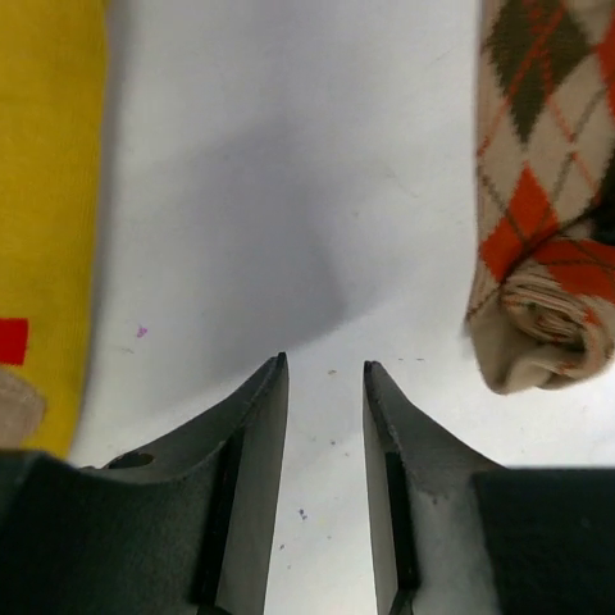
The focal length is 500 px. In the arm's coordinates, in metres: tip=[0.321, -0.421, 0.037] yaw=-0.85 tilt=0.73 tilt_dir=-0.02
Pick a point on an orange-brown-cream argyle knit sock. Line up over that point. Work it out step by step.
Orange-brown-cream argyle knit sock: at (579, 76)
Where the gripper would land: (298, 347)
Offset right in the image ≈ 0.101 m
Offset up in the image ≈ 0.084 m
Image right, in the arm's axes = (cos(yaw), sin(yaw)) = (cos(-0.85), sin(-0.85)) = (0.660, -0.751)
Image up, in the arm's axes = (-sin(yaw), cos(yaw)) = (0.751, 0.660)
Move = offset right × image right + offset up × image up = 0.101 × (0.660, -0.751) + 0.084 × (0.751, 0.660) = (0.130, -0.020) m
Target = tip + move = (0.321, -0.421) + (0.130, -0.020) = (0.451, -0.441) m
Length of the move = √(0.130² + (-0.020)²) = 0.132 m
Lined up to begin with (within 0.02 m)? 0.132 ≥ 0.02, so no
